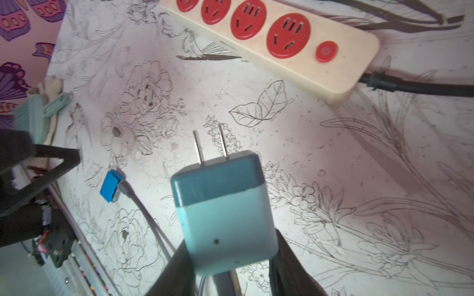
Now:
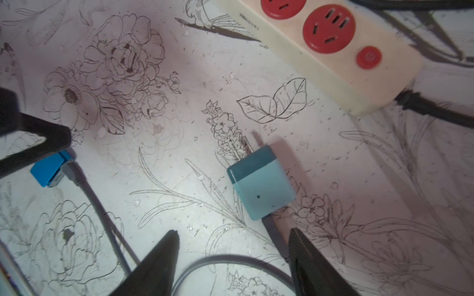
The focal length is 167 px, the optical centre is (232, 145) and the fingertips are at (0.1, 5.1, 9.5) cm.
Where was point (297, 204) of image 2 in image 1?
[290, 194]
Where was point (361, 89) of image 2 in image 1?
[323, 82]
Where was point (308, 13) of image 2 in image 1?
[268, 27]
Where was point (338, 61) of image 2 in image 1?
[299, 62]
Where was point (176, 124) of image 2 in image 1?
[186, 139]
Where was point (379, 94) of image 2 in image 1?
[340, 83]
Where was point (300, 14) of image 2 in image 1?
[262, 30]
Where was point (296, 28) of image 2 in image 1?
[260, 43]
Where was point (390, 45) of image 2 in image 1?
[345, 35]
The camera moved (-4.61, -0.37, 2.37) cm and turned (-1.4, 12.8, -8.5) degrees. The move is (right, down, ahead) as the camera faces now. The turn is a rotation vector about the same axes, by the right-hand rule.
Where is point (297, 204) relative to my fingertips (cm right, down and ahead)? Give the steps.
Match in image 1: (290, 194)
Lens distortion: small
With the camera's turn undone = (290, 194) rotated by (1.4, -12.8, 8.5) degrees = (243, 192)
Disparity in x = 243 - 297 = -54 px
Pixels from centre = 243 - 232 = 11 px
Depth = (focal length · move right - pixels from centre · move ahead) / disparity = (167 · (-4.61) - 11 · 2.37) / (-54) = (-769.87 - 26.07) / (-54) = -795.94 / (-54) = 14.7 cm
Right of the camera ≈ 5.7 cm
Down from the camera ≈ 4.9 cm
From the fingertips = (right, down, depth) - fingertips = (5.7, 4.9, 14.7) - (0.1, 5.1, 9.5) = (5.6, -0.2, 5.2) cm
Between the fingers? no
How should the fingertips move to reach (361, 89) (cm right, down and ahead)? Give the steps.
Match in image 1: (323, 82)
Lens distortion: small
With the camera's turn undone = (323, 82) rotated by (1.4, -12.8, 8.5) degrees = (287, 94)
Disparity in x = 287 - 361 = -74 px
Pixels from centre = 287 - 232 = 55 px
Depth = (focal length · move right - pixels from centre · move ahead) / disparity = (167 · (-4.61) - 55 · 2.37) / (-74) = (-769.87 - 130.35) / (-74) = -900.22 / (-74) = 12.2 cm
Right of the camera ≈ 9.5 cm
Down from the camera ≈ -3.8 cm
From the fingertips = (right, down, depth) - fingertips = (9.5, -3.8, 12.2) - (0.1, 5.1, 9.5) = (9.4, -8.9, 2.7) cm
Between the fingers? no
